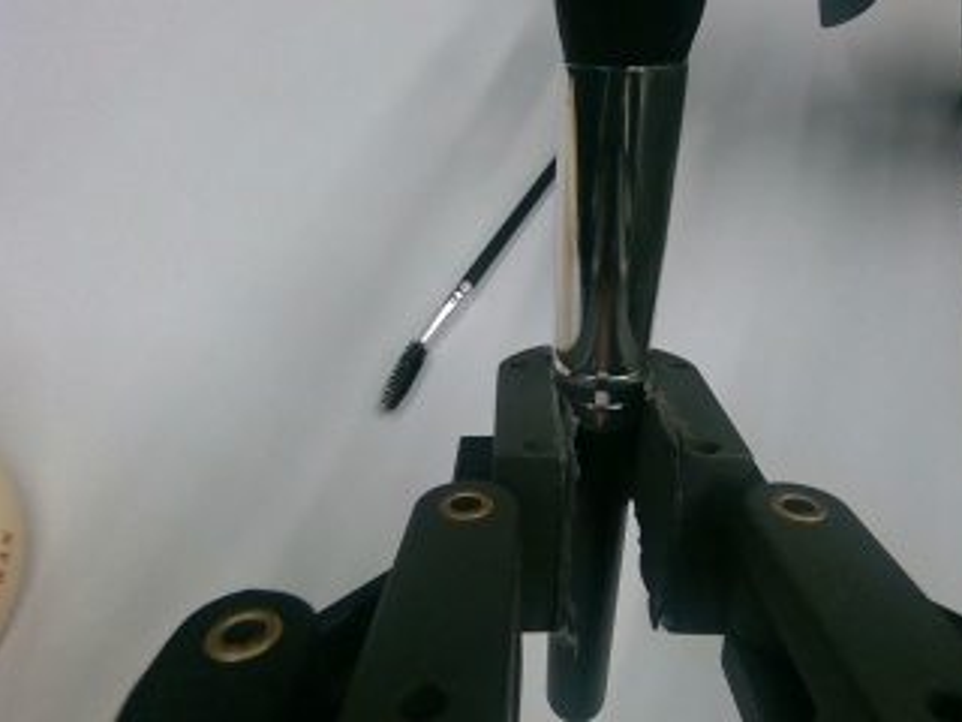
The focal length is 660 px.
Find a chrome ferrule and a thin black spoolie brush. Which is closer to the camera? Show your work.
Chrome ferrule: at (620, 136), depth ≈ 7.8 cm
Thin black spoolie brush: at (413, 356), depth ≈ 22.5 cm
Compare the depths: 7.8 < 22.5
Answer: chrome ferrule
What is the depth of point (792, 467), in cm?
22.9
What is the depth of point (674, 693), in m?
0.19
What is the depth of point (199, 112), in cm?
27.7
